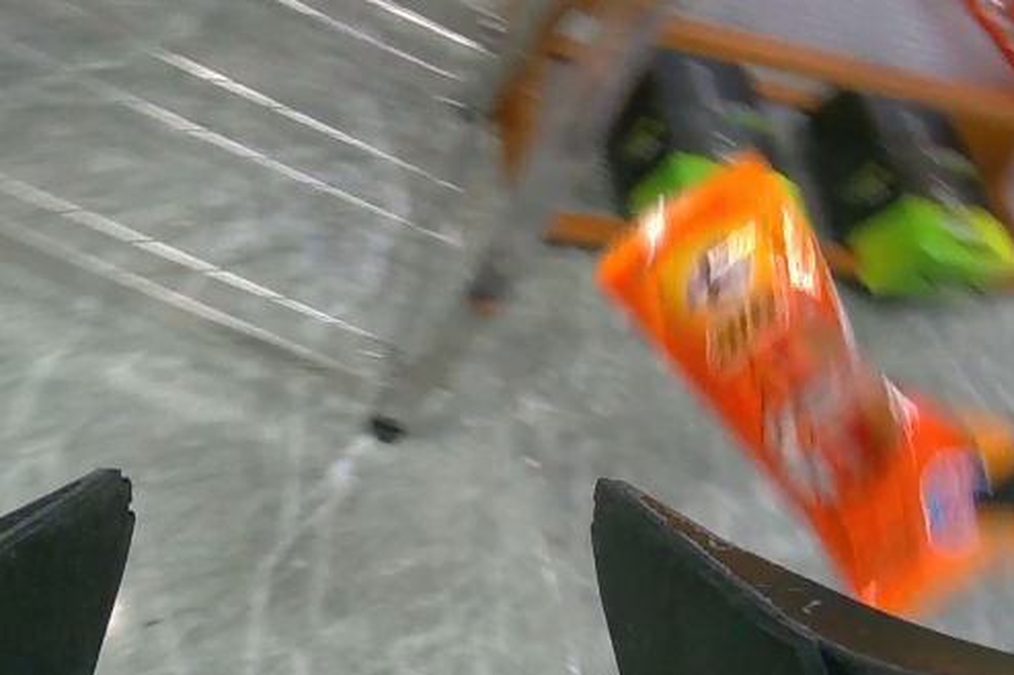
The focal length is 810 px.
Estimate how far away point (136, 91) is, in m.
0.505
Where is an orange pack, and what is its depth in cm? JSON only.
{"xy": [719, 271], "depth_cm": 29.4}
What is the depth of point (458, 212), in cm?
55.1
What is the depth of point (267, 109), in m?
0.532
